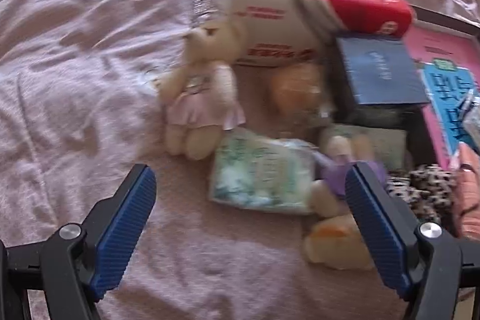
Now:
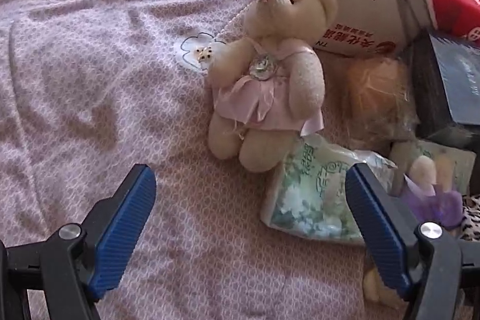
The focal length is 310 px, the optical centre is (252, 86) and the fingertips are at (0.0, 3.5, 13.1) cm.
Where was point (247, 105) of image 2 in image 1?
[185, 113]
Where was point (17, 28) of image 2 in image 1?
[22, 78]
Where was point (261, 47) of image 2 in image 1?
[194, 70]
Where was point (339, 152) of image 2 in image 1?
[263, 141]
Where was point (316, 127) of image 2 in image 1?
[236, 122]
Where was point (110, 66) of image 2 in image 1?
[91, 98]
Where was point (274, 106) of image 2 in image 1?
[203, 110]
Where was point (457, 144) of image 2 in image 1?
[382, 125]
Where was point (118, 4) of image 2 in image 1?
[94, 53]
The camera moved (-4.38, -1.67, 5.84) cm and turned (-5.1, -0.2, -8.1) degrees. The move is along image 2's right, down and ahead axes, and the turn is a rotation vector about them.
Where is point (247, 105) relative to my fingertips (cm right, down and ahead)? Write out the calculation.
Match in image 1: (185, 113)
Lens distortion: small
Corrected for the turn = (185, 113) rotated by (5.1, 0.2, 8.1) degrees = (185, 76)
Parallax in x = 185 - 247 = -62 px
Pixels from centre = 185 - 252 = -67 px
Depth = (focal length · move right - pixels from centre · move ahead) / parallax = (310 · (-4.38) - (-67) · 5.84) / (-62) = (-1357.8 - (-391.28)) / (-62) = -966.52 / (-62) = 15.6 cm
Right of the camera = (x - centre x) · depth / focal length = (247 - 252) · 15.6 / 310 = -0.3 cm
Down from the camera = (y - centre y) · depth / focal length = (105 - 86) · 15.6 / 310 = 1.0 cm
From the fingertips = (right, down, depth) - fingertips = (-0.3, 1.0, 15.6) - (0.0, 3.5, 13.1) = (-0.3, -2.5, 2.5) cm
Between the fingers? no
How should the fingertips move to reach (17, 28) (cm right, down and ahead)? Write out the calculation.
Match in image 1: (22, 78)
Lens distortion: too large to triangulate
Depth by eye ≈ 14.6 cm
Right of the camera ≈ -14.4 cm
Down from the camera ≈ -3.5 cm
From the fingertips = (right, down, depth) - fingertips = (-14.4, -3.5, 14.6) - (0.0, 3.5, 13.1) = (-14.4, -7.0, 1.5) cm
Between the fingers? no
